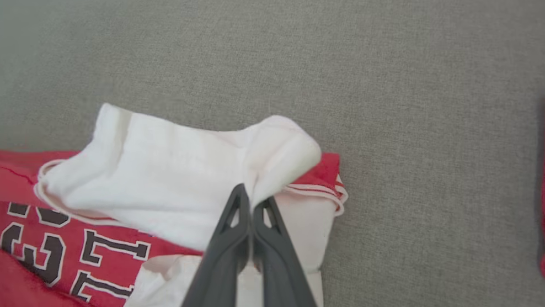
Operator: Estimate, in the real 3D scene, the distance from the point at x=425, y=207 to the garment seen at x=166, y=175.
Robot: 164 millimeters
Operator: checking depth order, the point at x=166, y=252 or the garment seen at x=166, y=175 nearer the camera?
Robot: the garment seen at x=166, y=175
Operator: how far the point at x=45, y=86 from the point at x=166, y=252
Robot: 245 millimeters
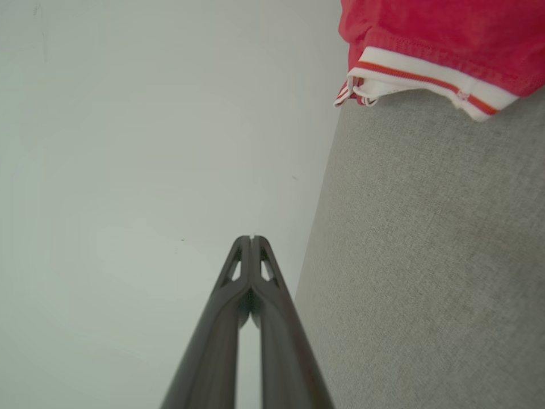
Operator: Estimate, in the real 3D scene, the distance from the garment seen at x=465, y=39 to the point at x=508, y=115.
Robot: 44 millimeters
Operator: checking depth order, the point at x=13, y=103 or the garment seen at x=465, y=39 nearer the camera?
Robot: the garment seen at x=465, y=39
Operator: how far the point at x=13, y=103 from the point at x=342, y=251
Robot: 681 millimeters
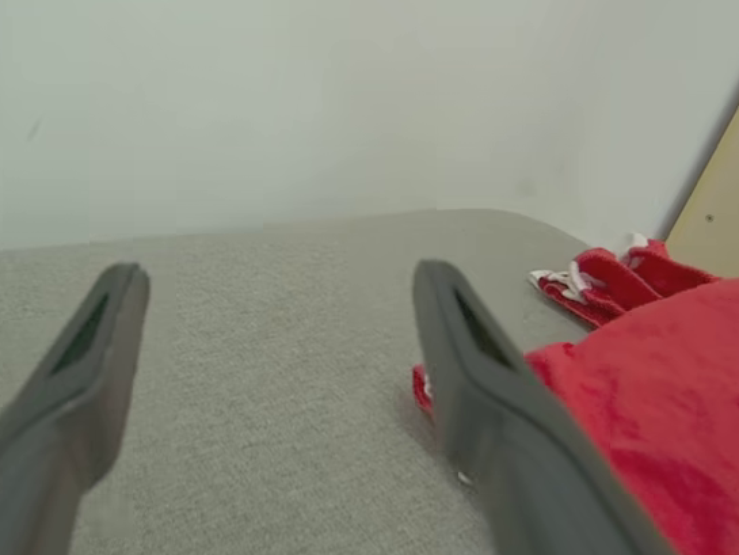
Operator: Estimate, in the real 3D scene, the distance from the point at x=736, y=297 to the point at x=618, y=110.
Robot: 859 millimeters
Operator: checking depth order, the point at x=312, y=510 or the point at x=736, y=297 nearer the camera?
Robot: the point at x=312, y=510
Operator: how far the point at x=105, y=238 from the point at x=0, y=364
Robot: 364 millimeters
